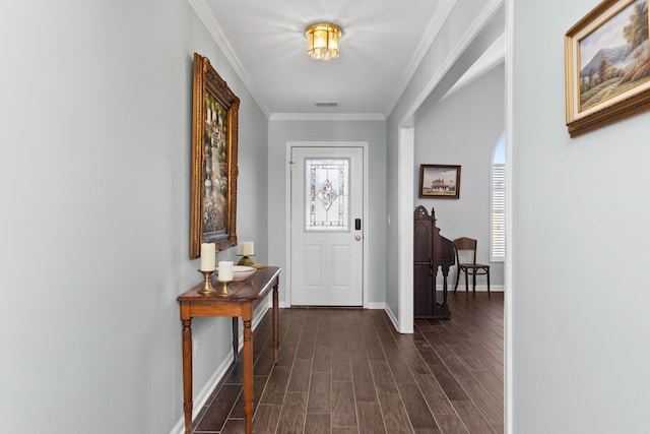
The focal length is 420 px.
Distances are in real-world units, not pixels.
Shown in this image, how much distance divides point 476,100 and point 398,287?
12.0 feet

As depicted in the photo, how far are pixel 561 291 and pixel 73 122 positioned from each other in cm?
164

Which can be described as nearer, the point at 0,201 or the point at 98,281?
the point at 0,201

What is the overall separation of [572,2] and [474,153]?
5404 millimetres

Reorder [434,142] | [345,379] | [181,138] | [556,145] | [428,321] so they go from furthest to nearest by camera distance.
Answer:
[434,142] > [428,321] > [345,379] > [181,138] > [556,145]

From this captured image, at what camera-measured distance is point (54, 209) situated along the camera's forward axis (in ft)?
4.06

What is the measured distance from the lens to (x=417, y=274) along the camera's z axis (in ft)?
15.5

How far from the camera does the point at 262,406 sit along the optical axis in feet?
8.46

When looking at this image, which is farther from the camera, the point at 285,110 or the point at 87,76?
the point at 285,110

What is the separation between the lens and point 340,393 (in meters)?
2.76

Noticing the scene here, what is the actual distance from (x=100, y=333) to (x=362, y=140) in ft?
13.8

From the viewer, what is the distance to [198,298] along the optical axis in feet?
7.17

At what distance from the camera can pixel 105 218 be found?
1.52 metres

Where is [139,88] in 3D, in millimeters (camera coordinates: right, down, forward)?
(-791, -546, 1775)

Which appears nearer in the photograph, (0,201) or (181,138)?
(0,201)

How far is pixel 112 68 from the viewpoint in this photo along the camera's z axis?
1.56 meters

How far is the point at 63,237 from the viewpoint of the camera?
128 cm

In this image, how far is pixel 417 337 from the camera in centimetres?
402

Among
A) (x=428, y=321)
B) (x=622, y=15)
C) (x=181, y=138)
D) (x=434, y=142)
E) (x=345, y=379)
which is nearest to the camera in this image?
(x=622, y=15)

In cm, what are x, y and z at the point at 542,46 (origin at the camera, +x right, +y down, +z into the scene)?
(75, -58, 142)

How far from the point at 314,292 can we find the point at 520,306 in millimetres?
3890

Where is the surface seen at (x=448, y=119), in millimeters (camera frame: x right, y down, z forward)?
(1893, -1496, 6379)

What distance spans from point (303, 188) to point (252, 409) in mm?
3271
